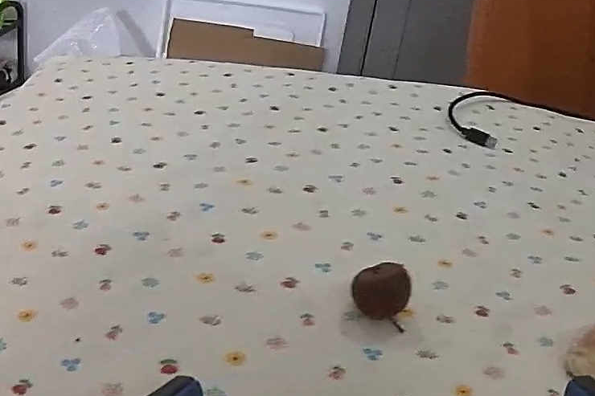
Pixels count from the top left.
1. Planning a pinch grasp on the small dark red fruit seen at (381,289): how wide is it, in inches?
roughly 1.0 inches
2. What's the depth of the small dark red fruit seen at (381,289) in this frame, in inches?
roughly 9.6 inches
